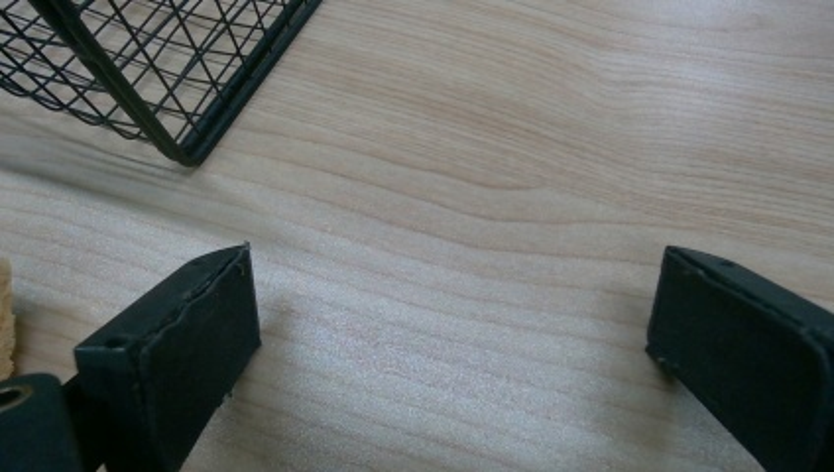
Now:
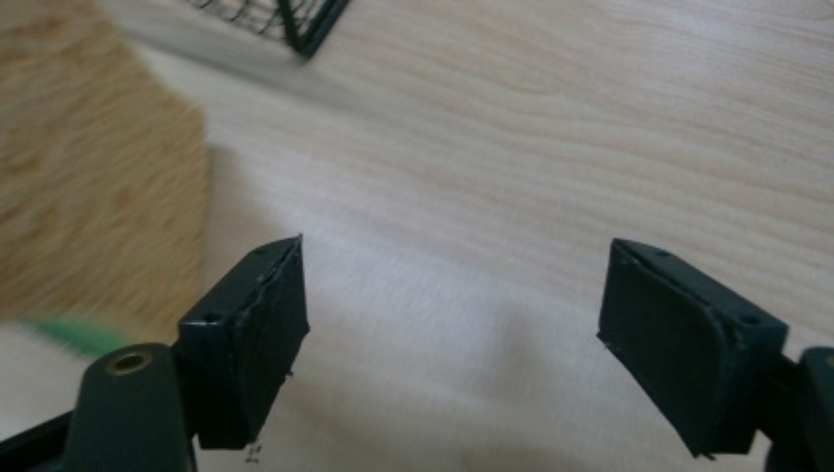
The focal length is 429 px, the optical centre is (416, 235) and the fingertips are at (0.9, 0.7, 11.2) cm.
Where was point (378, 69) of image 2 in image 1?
[292, 172]
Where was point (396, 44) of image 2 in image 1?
[318, 136]
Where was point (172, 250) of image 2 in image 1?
out of view
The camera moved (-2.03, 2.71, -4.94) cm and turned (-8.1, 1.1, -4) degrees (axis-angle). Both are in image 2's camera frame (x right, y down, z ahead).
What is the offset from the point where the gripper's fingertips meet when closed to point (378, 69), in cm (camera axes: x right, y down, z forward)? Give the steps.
In image 1: (292, 172)
Lens distortion: small
With the camera's turn undone = (292, 172) rotated by (8.1, -1.1, 4) degrees = (286, 99)
Parallax in x = 286 - 378 = -92 px
Pixels from centre = 286 - 416 = -130 px
Depth = (focal length × move right - pixels from centre × move ahead) / parallax = (429 × (-2.03) - (-130) × (-4.94)) / (-92) = (-870.87 - 642.2) / (-92) = -1513.07 / (-92) = 16.4 cm
Right of the camera = (x - centre x) × depth / focal length = (378 - 416) × 16.4 / 429 = -1.5 cm
Down from the camera = (y - centre y) × depth / focal length = (69 - 235) × 16.4 / 429 = -6.3 cm
From the fingertips = (right, down, depth) - fingertips = (-1.5, -6.3, 16.4) - (0.9, 0.7, 11.2) = (-2.4, -7.0, 5.2) cm
If I closed now, would that point be between the fingertips? no
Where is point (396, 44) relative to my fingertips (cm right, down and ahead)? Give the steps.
In image 1: (318, 136)
Lens distortion: small
With the camera's turn undone = (318, 136) rotated by (8.1, -1.1, 4) degrees = (314, 62)
Parallax in x = 314 - 396 = -82 px
Pixels from centre = 314 - 416 = -102 px
Depth = (focal length × move right - pixels from centre × move ahead) / parallax = (429 × (-2.03) - (-102) × (-4.94)) / (-82) = (-870.87 - 503.88) / (-82) = -1374.75 / (-82) = 16.8 cm
Right of the camera = (x - centre x) × depth / focal length = (396 - 416) × 16.8 / 429 = -0.8 cm
Down from the camera = (y - centre y) × depth / focal length = (44 - 235) × 16.8 / 429 = -7.5 cm
From the fingertips = (right, down, depth) - fingertips = (-0.8, -7.5, 16.8) - (0.9, 0.7, 11.2) = (-1.7, -8.2, 5.6) cm
If I closed now, would that point be between the fingertips? no
